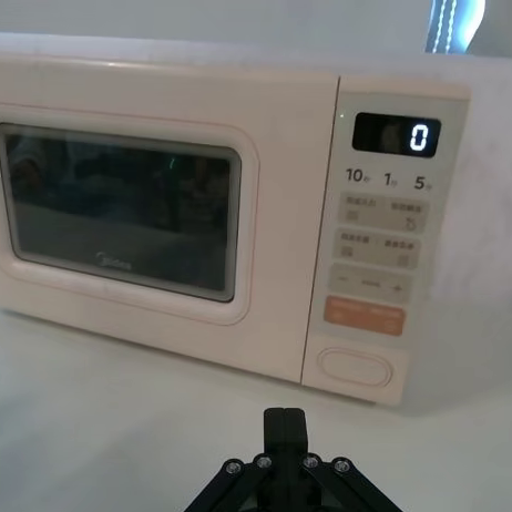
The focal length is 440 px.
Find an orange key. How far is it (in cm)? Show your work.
Position in the image: (365, 316)
Endpoints: (325, 308), (403, 323)
Size in pixels = √((403 − 325)² + (323 − 308)²) = 79 px
Actual size ≈ 5.8 cm
Distance = focal length × actual size ÷ size in pixels = 440 × 5.8 ÷ 79 = 32.3 cm
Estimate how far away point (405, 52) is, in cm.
63.5
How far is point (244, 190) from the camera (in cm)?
32.1
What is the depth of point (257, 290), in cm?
34.6
